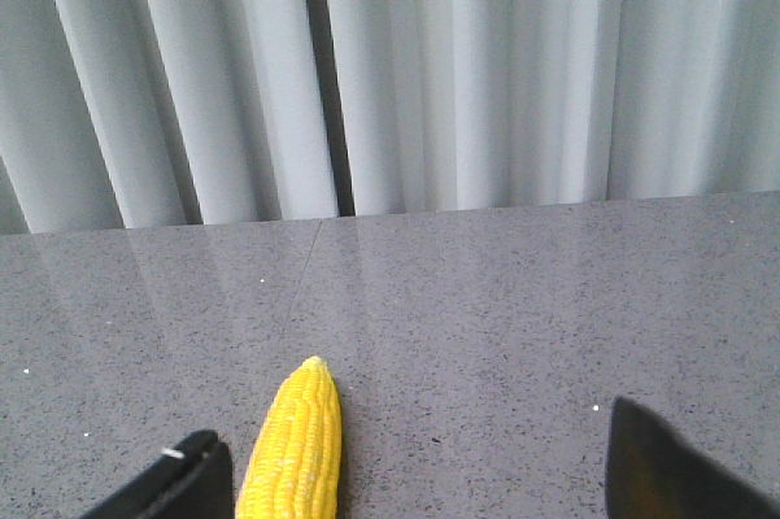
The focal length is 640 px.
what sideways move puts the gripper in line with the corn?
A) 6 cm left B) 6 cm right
A)
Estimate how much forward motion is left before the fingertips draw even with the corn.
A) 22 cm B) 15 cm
B)
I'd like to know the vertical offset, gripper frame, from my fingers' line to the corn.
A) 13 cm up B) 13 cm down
B)
